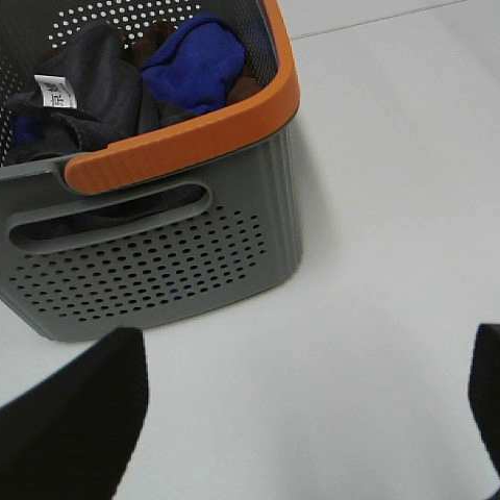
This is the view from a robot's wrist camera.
[request] The towel at (106,89) is to the right of the end effector, true?
[reply] no
[request] Determine the axial distance between the fingertips and the towel at (106,89).
[reply] roughly 16 inches
